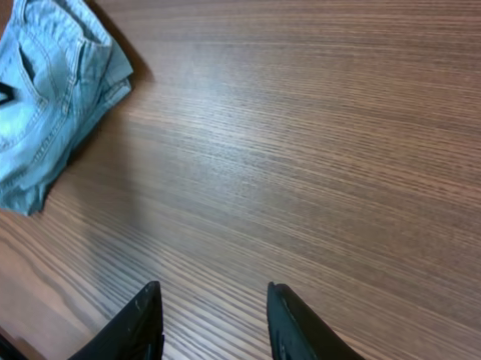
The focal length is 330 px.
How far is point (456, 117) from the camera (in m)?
0.244
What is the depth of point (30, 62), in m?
0.449
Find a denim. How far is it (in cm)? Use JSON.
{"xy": [59, 59], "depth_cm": 41.3}
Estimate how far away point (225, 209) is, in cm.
32.4
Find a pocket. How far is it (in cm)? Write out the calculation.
Location: (8, 123)
Endpoints: (3, 150), (32, 44)
Apparent size = √((32 - 3)² + (150 - 44)²) = 110 px
Actual size ≈ 15.4 cm
Distance = focal length · actual size / apparent size = 330 · 15.4 / 110 = 46.2 cm
